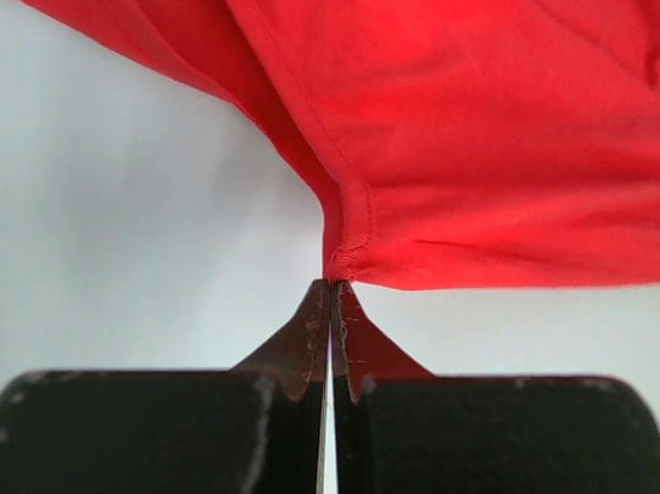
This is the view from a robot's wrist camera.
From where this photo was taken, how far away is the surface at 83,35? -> roughly 16.6 centimetres
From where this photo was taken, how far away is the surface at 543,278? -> roughly 25.1 centimetres
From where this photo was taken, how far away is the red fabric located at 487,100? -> roughly 21.5 centimetres
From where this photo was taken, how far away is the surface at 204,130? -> roughly 18.7 centimetres
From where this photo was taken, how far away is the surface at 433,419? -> roughly 3.3 centimetres
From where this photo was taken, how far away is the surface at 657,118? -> roughly 24.6 centimetres
